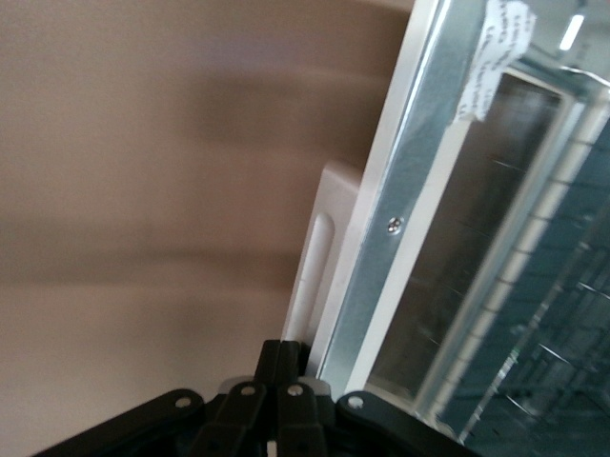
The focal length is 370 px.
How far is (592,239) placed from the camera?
0.734 ft

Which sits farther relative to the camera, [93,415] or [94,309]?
[93,415]

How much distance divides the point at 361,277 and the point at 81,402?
0.249 meters

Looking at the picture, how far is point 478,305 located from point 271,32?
0.668 ft

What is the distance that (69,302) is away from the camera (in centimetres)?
21.9

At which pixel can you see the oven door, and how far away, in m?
(409, 220), 0.118 m

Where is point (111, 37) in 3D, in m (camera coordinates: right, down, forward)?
(-0.089, -0.086, 0.164)

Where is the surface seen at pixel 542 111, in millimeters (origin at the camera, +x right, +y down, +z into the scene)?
(126, -63, 197)

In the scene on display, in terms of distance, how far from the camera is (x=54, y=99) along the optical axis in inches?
6.67

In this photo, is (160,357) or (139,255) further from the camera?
(160,357)

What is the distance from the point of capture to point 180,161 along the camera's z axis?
0.644 ft

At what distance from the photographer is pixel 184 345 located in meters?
0.255

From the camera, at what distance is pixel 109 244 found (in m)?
0.208

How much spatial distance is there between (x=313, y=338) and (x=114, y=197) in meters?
0.133

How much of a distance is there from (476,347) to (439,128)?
19.1 centimetres

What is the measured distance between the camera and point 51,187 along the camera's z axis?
187mm

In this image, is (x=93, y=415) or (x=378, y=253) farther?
(x=93, y=415)

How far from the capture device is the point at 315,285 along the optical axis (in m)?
0.153
